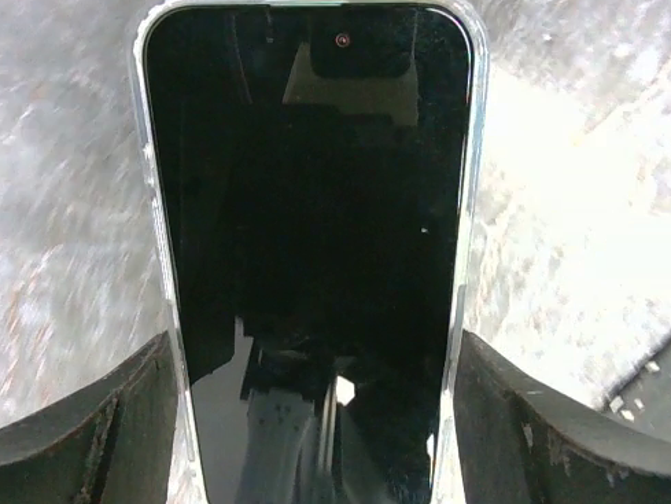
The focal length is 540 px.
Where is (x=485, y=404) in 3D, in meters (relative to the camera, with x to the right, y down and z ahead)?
(0.034, 0.034, 0.119)

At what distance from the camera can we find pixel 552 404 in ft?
0.311

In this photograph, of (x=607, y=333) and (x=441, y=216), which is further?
(x=607, y=333)

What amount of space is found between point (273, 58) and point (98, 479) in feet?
0.279

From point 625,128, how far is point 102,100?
15.0 cm

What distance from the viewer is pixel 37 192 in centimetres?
15.6

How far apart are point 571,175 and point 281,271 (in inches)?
3.70

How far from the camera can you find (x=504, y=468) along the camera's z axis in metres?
0.105

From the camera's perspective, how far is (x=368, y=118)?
0.116 m

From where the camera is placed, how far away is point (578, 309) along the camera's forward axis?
17.5 cm

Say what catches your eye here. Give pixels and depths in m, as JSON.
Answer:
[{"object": "thin black glossy phone", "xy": [312, 257], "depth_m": 0.127}]

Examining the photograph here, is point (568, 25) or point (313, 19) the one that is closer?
point (313, 19)

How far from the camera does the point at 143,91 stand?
0.113 metres

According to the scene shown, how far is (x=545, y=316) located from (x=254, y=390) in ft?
0.321

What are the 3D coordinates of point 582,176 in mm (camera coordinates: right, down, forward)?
(74, -22, 162)

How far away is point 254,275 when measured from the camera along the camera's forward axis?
129 mm

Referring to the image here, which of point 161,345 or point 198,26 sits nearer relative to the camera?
point 198,26

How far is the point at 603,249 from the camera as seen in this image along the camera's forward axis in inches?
6.67
